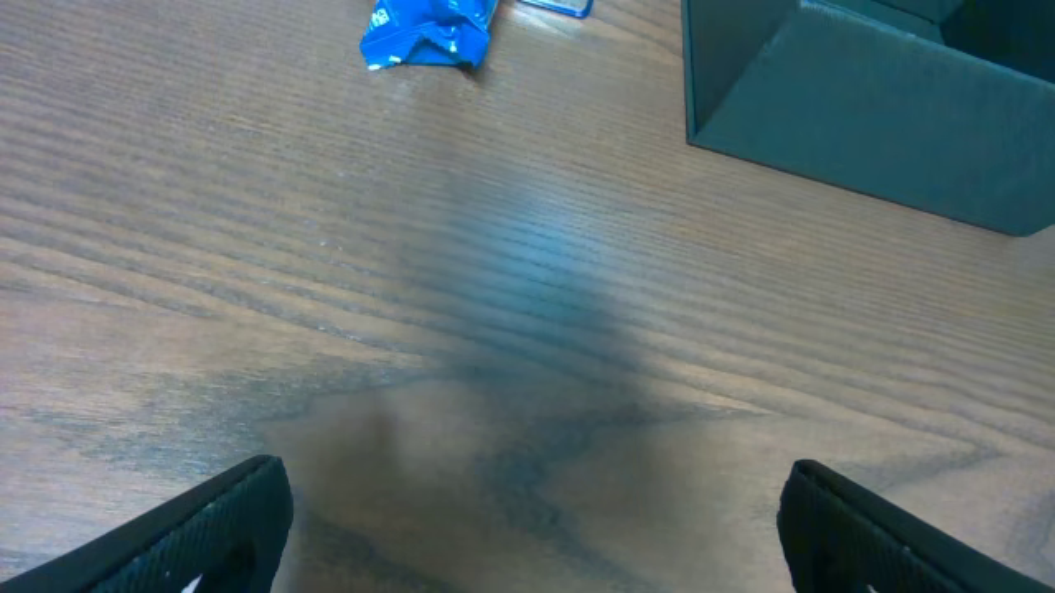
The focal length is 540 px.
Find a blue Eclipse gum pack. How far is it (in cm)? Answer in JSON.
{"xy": [422, 32], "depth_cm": 22.8}
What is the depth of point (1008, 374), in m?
0.24
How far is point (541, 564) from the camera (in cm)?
16.4
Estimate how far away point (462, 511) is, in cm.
16.4
